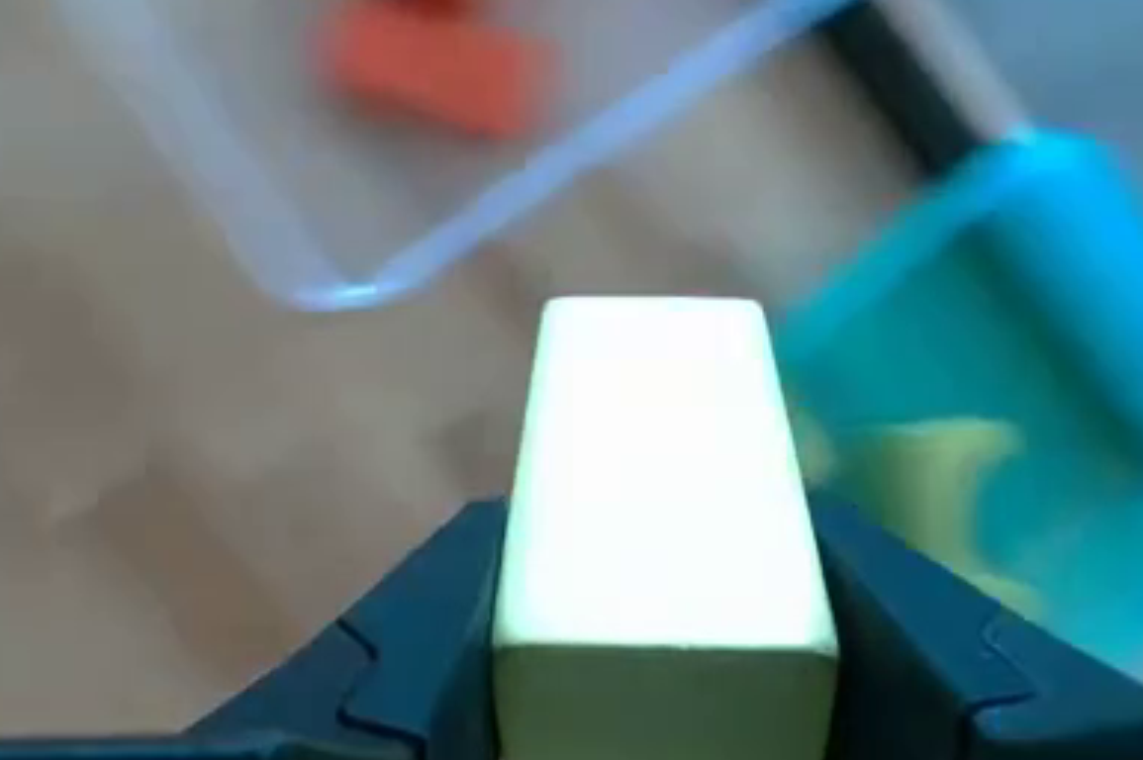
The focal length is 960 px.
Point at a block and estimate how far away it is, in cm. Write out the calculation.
Location: (660, 613)
Endpoints: (503, 571), (817, 571)
Apparent size = 817 - 503 = 314 px
Actual size ≈ 2.8 cm
Depth = focal length * actual size / apparent size = 960 * 2.8 / 314 = 8.6 cm
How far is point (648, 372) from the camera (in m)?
0.113
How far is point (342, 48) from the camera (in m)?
0.272
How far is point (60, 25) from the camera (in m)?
0.286
